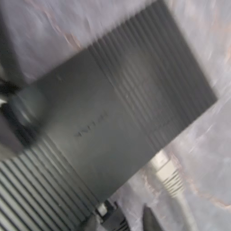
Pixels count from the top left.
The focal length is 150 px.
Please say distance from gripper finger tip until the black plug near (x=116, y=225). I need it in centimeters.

0.6cm

